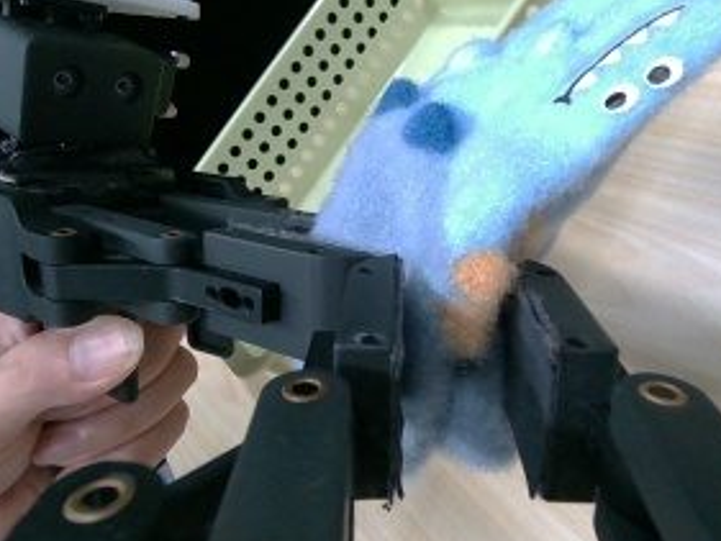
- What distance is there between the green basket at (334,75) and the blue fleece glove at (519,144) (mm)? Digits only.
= 365
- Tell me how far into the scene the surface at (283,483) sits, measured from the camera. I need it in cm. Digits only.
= 5.0
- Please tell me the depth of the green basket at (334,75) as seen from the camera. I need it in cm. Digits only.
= 42.4
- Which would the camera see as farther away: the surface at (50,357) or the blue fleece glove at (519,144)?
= surface at (50,357)
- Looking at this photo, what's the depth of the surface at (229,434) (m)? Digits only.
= 0.376
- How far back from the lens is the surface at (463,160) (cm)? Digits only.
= 9.5
